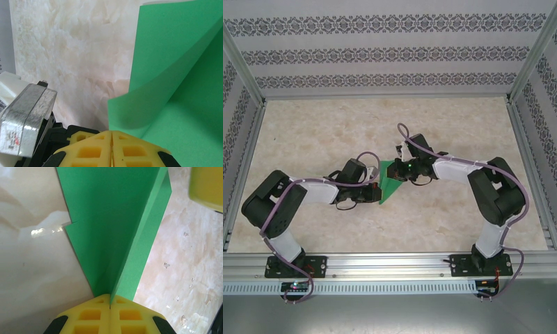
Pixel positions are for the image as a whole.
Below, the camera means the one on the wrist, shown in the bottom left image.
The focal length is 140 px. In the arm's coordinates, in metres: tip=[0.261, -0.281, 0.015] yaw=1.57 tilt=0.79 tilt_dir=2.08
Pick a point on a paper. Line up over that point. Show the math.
Paper: at (111, 219)
Spot straight below the gripper: (107, 300)
Offset right in the picture ≈ 0.002 m
Offset up in the picture ≈ 0.055 m
Picture right, in the arm's axes = (cos(yaw), sin(yaw)) = (cos(1.57), sin(1.57)) = (0.001, 1.000)
Picture up, in the arm's axes = (-sin(yaw), cos(yaw)) = (-1.000, 0.001)
Move = offset right * picture right + offset up * picture up = 0.002 * (0.001, 1.000) + 0.055 * (-1.000, 0.001) = (-0.055, 0.002) m
Target = tip + move = (0.261, -0.281) + (-0.055, 0.002) = (0.206, -0.279) m
Distance to move = sqrt((-0.055)^2 + 0.002^2) = 0.055 m
Lined up already (within 0.02 m)? 0.055 >= 0.02, so no
